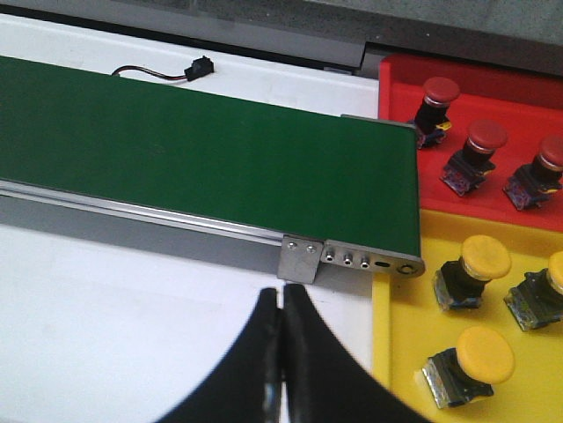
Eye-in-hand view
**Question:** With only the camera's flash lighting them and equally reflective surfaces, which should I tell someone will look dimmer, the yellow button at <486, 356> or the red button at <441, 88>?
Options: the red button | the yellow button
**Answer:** the red button

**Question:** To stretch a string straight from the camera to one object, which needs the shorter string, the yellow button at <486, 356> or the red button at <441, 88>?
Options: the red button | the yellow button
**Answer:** the yellow button

